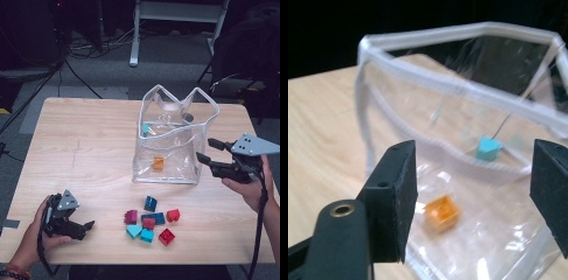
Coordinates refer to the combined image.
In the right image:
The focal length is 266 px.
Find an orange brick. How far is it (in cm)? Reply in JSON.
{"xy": [441, 213], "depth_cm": 31.2}
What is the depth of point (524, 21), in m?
1.517
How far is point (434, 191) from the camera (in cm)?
36.2
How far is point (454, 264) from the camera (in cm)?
28.9
